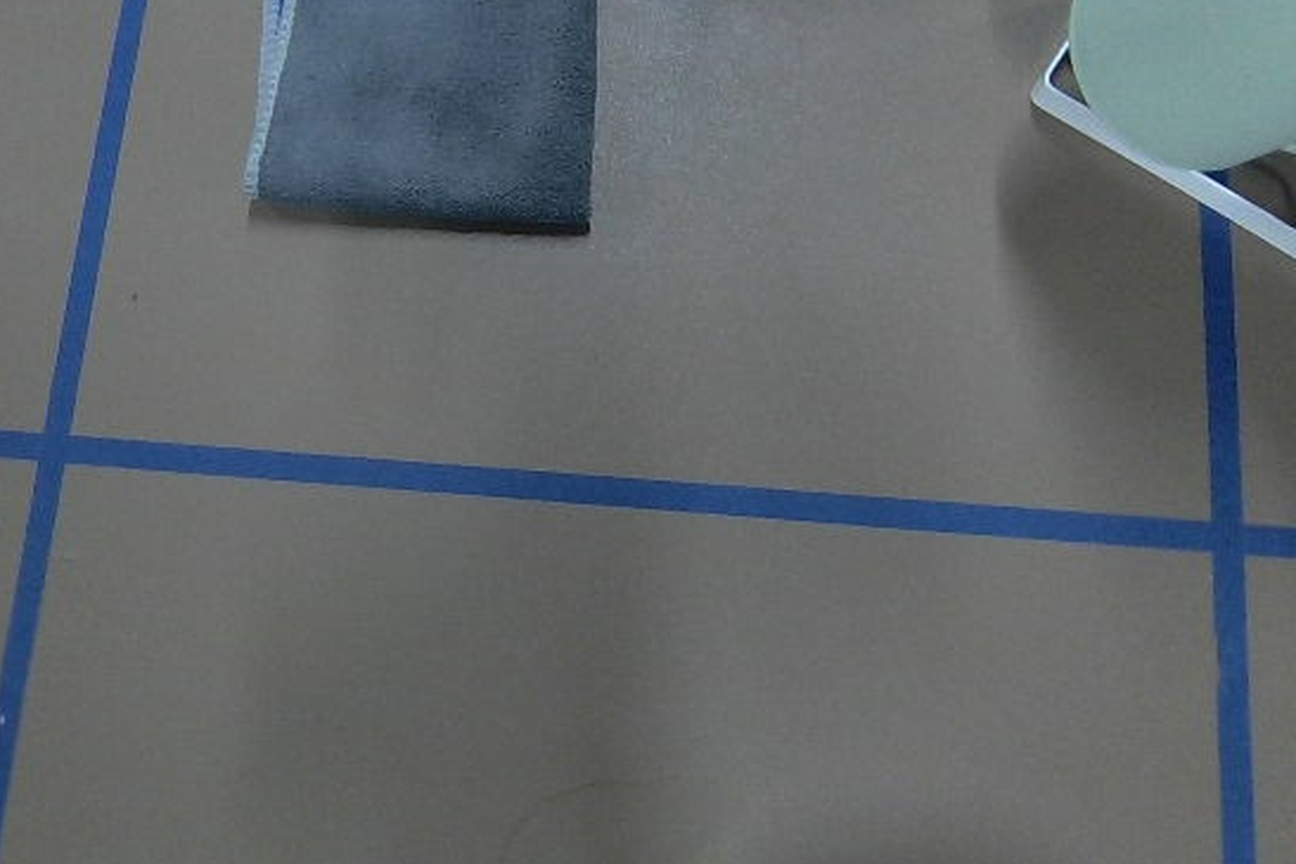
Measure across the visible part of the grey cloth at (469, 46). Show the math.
Real span: about 12.6 cm
Edge pixels: (263, 38), (592, 52)
Apparent span = sqrt((592 - 263)^2 + (52 - 38)^2) = 329 px
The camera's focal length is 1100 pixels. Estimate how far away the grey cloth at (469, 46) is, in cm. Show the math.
Distance from the camera = focal length * real span / apparent span = 1100 * 12.6 / 329 = 42.1 cm
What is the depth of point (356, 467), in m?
0.382
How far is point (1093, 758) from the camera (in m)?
0.346
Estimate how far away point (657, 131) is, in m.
0.398
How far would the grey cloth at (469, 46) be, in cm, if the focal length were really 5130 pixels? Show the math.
Distance from the camera = focal length * real span / apparent span = 5130 * 12.6 / 329 = 196.5 cm
